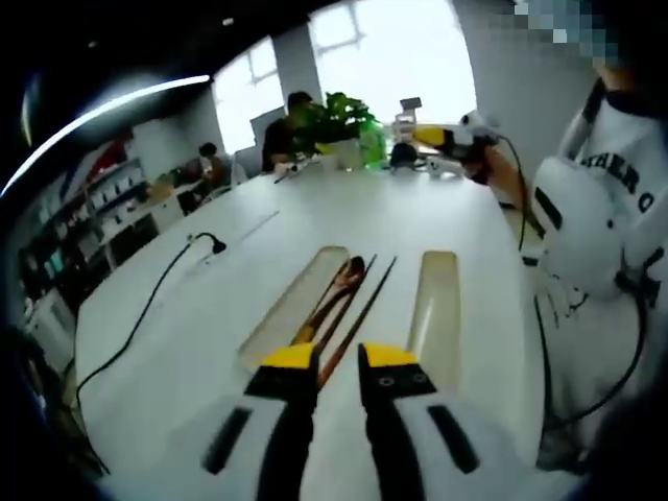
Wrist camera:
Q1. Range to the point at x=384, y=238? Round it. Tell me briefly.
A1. 15 in, roughly.

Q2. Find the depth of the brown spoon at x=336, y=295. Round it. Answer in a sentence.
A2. Its depth is about 11 in.

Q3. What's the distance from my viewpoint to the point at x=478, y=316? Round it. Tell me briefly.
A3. About 8 in from the camera.

